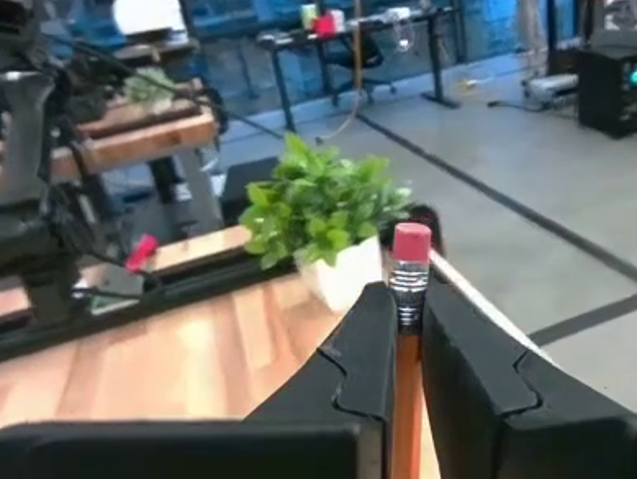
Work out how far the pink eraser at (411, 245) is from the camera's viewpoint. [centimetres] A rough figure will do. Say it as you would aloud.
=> Ten centimetres
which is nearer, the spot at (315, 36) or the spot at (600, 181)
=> The spot at (600, 181)
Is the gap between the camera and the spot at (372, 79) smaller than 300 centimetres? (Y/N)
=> N
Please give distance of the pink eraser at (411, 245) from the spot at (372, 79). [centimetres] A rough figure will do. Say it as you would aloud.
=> Five hundred two centimetres
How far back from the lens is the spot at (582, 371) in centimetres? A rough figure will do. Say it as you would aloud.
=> One hundred fifty centimetres
